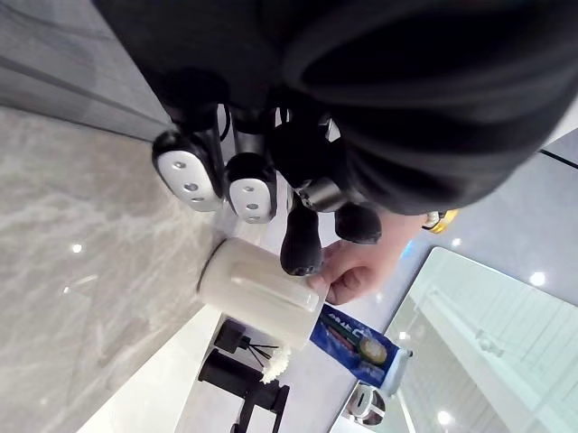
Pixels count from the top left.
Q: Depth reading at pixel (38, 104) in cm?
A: 7cm
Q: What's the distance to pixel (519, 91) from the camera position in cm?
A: 4cm
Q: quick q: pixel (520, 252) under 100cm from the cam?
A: yes
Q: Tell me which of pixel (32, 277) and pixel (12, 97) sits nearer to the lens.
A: pixel (12, 97)
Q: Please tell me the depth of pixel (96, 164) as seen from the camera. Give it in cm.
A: 9cm
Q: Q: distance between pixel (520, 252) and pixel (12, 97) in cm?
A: 60cm
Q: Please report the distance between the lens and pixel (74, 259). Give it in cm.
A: 10cm
